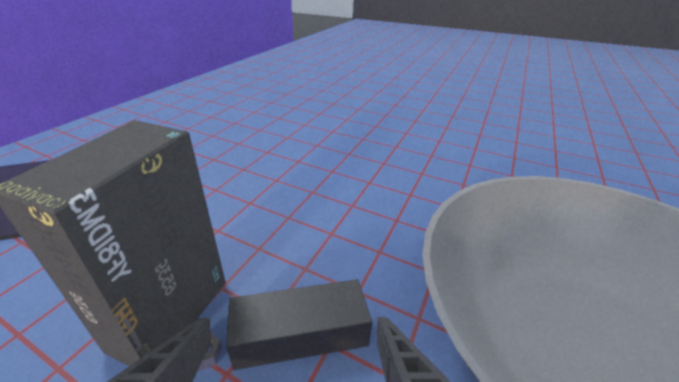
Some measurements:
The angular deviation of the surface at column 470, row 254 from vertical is 50°.
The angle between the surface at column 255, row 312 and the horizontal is 0°.
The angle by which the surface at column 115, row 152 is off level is 0°.
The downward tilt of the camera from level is 36°.
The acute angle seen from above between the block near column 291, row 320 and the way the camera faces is 76°.
